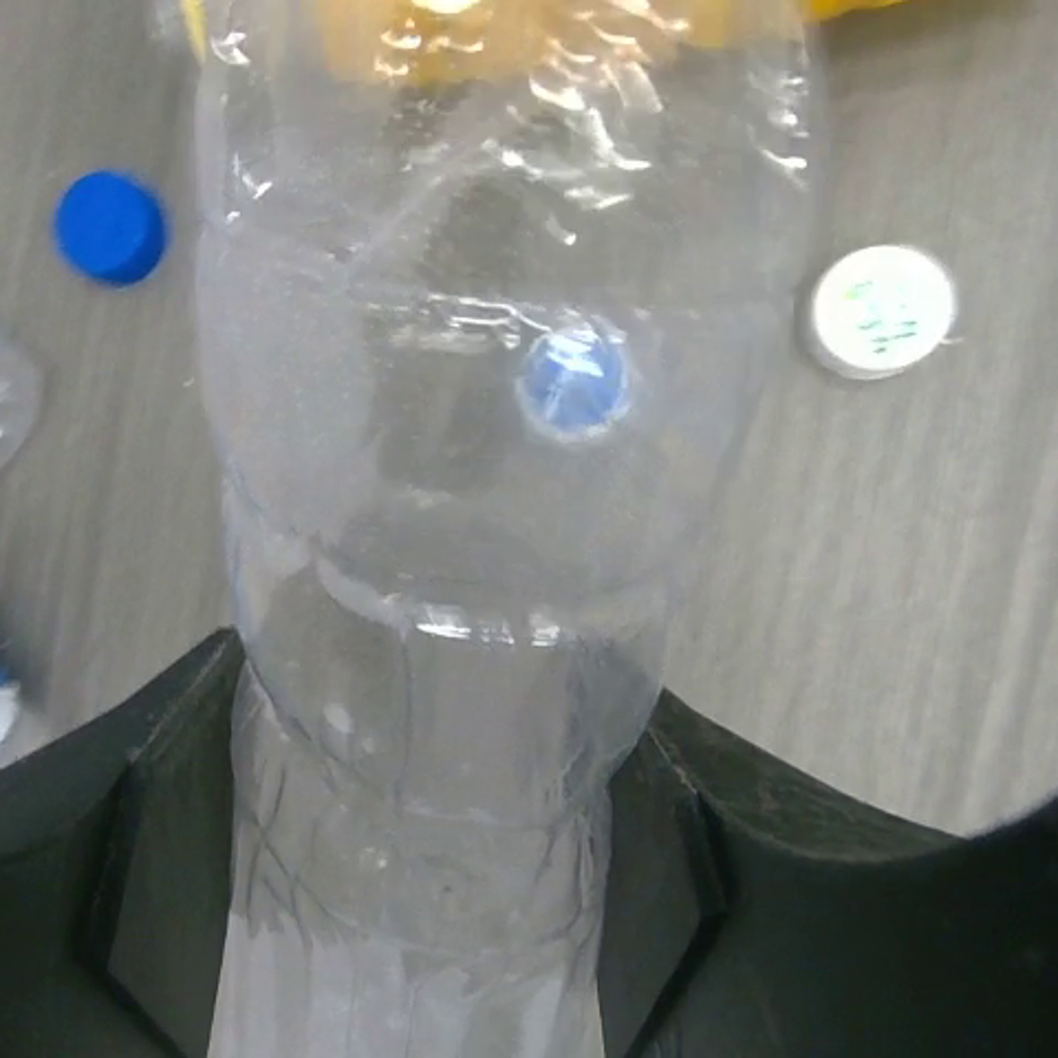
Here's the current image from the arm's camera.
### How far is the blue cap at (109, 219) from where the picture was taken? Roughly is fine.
26 cm

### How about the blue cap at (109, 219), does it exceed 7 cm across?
no

